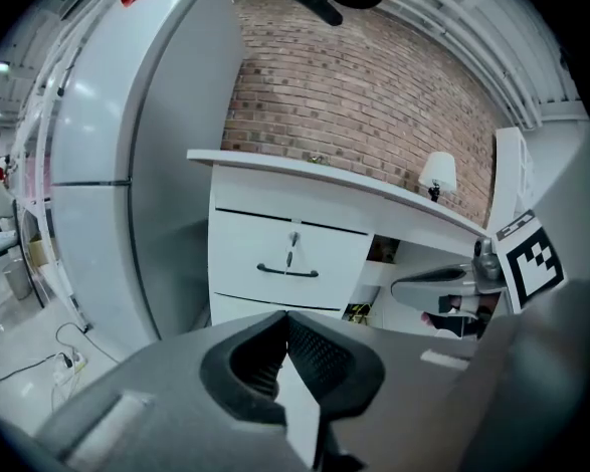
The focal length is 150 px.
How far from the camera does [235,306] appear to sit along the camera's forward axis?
297 mm

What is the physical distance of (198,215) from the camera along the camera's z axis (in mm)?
590

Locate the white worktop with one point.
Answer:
(351, 181)

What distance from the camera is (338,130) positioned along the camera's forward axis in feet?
2.425

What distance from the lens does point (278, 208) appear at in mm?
260

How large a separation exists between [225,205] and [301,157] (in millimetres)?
651

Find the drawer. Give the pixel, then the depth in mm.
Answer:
[290,253], 260 mm

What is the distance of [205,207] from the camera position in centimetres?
64.6

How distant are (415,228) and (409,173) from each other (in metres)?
0.829

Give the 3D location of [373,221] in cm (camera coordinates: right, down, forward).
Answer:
(14.9, -2.8, 27.5)

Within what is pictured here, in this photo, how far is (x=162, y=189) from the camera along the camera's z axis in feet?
1.100

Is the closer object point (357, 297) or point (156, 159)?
point (156, 159)

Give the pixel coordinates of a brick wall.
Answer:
(366, 94)

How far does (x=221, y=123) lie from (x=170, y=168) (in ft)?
1.383

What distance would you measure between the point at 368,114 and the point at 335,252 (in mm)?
939

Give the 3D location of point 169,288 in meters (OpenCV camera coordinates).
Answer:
(-0.436, 0.182, 0.418)

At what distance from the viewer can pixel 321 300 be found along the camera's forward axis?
11.93 inches

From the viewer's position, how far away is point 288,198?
25.6 cm

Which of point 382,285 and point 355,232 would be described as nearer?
point 355,232

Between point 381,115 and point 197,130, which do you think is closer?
point 197,130

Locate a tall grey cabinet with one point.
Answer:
(136, 165)
